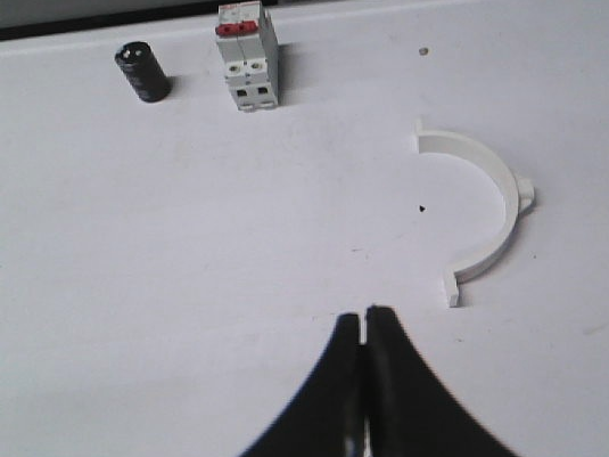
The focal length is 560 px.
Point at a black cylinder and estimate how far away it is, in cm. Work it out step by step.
Pixel: (134, 57)
Endpoints: (128, 81), (157, 62)
Size in the image = √((157 − 128)² + (81 − 62)²) = 35 px
Actual size ≈ 2.9 cm
Distance = focal length × actual size ÷ size in the image = 560 × 2.9 ÷ 35 = 46.4 cm
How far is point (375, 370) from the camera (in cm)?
9.0
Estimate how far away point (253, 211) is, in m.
0.42
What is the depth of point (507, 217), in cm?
38.1
